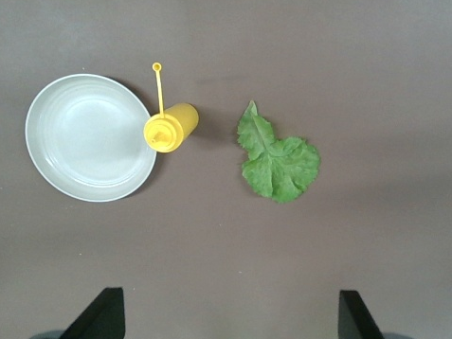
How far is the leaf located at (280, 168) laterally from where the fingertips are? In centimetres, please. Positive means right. 5.0
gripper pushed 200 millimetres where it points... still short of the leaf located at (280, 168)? yes
